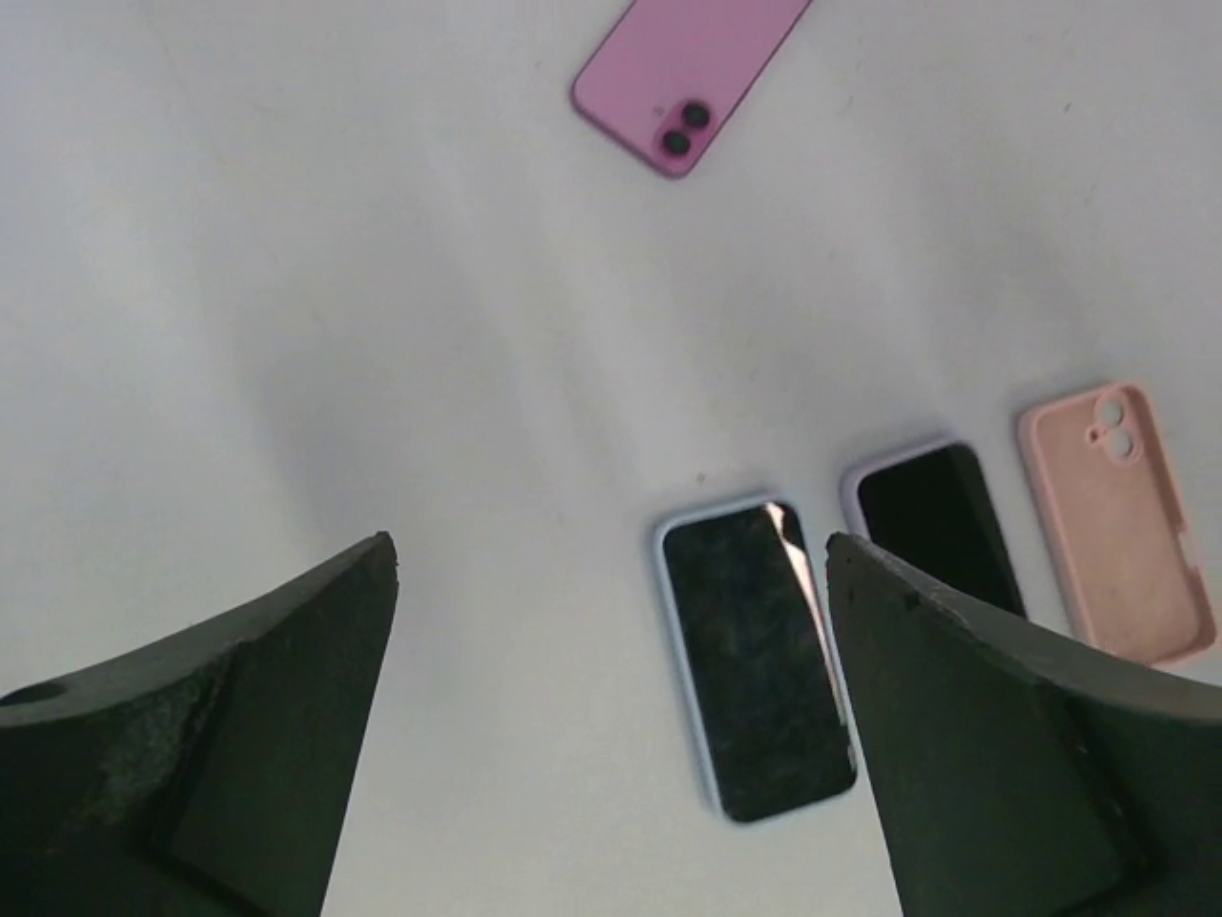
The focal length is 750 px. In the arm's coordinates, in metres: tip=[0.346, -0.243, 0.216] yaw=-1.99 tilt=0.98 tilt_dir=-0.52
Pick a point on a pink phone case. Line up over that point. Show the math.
Pink phone case: pixel (1104, 488)
Going straight down, the gripper lands at: (547, 542)
Error right in the image ≈ 0.297 m
Error up in the image ≈ 0.026 m
Image right, in the arm's axes = (cos(yaw), sin(yaw)) = (cos(-1.99), sin(-1.99)) = (-0.407, -0.913)
Image up, in the arm's axes = (-sin(yaw), cos(yaw)) = (0.913, -0.407)
Move = error right · image right + error up · image up = 0.297 · (-0.407, -0.913) + 0.026 · (0.913, -0.407) = (-0.097, -0.282) m
New position = tip + move = (0.346, -0.243) + (-0.097, -0.282) = (0.249, -0.525) m
Distance to move = √((-0.097)² + (-0.282)²) = 0.298 m
Lined up to begin with (within 0.02 m)? 0.298 ≥ 0.02, so no
